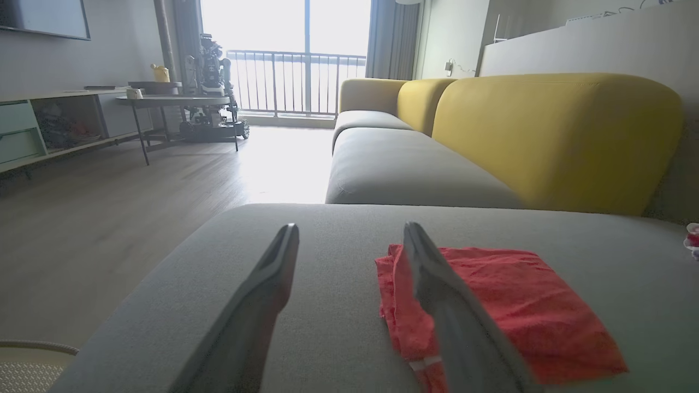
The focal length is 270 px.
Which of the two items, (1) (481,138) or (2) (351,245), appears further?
(1) (481,138)

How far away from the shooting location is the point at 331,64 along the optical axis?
3.675m

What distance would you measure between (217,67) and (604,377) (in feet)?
10.403

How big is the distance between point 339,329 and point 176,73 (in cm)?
375.2

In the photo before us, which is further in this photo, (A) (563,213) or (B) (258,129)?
(B) (258,129)

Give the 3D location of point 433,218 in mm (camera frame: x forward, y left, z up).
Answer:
(502, -158, -19)

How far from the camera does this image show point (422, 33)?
3009 millimetres

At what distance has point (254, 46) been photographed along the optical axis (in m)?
3.564

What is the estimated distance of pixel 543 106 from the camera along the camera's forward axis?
75.6 cm

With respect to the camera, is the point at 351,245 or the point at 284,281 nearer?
the point at 284,281

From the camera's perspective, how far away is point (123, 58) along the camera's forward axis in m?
2.441

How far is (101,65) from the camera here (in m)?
2.203

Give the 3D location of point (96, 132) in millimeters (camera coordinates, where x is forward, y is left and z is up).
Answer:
(1917, 1896, 571)

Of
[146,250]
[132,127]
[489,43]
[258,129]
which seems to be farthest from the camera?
[258,129]

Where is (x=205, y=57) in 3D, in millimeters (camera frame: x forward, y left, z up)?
(2488, 1371, 1439)

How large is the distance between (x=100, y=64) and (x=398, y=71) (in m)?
3.156

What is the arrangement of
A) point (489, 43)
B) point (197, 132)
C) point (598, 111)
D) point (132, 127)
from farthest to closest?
point (197, 132) > point (132, 127) > point (489, 43) > point (598, 111)

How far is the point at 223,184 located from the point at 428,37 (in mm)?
2599

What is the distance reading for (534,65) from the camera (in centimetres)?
122.0

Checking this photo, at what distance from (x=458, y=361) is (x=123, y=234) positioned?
1439 mm

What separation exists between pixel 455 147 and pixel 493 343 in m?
1.394

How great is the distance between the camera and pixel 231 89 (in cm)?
270.8

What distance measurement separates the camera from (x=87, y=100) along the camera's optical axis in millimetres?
1826
